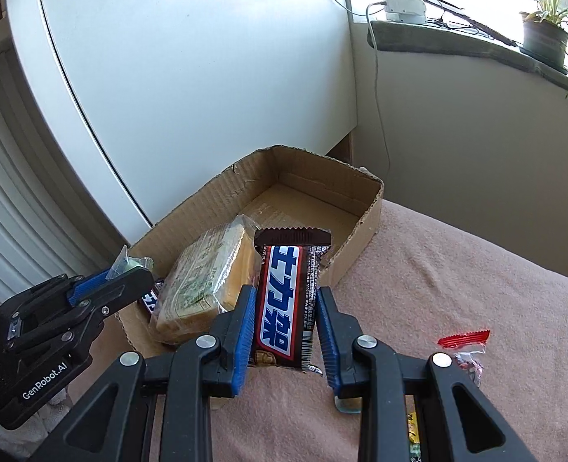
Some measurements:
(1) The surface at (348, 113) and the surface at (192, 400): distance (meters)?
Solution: 0.71 meters
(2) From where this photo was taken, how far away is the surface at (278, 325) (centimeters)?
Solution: 10 centimeters
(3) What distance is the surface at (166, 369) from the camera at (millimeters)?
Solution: 66 millimeters
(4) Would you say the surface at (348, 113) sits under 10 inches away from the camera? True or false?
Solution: false
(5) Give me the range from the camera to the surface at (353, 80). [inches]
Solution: 23 inches
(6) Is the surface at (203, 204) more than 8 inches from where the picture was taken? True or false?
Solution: true
